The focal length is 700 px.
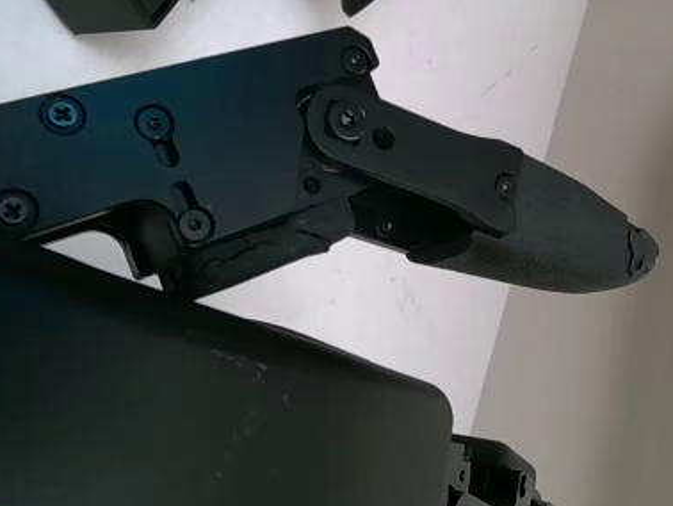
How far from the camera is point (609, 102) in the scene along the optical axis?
1.07 meters

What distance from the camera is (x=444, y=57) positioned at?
54.7 cm

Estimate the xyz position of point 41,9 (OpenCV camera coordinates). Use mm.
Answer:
(-97, -80, 234)

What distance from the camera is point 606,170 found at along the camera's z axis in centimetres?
101.5

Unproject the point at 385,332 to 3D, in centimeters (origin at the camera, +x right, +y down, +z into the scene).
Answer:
(3.7, 5.8, 51.7)

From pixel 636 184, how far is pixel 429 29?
59.2 centimetres

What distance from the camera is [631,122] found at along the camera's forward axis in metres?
1.04

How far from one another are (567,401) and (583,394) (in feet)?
0.07

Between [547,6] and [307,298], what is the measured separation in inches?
23.34

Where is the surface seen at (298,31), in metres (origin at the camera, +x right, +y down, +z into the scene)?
(-0.020, -0.117, 0.367)

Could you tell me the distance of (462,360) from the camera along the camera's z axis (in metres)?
0.70

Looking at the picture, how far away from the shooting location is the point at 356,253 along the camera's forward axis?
0.46m

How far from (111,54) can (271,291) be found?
15.5cm

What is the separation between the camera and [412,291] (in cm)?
55.6

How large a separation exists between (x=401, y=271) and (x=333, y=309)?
0.10 metres

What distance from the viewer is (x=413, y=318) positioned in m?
0.57

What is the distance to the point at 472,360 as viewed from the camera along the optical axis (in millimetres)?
728
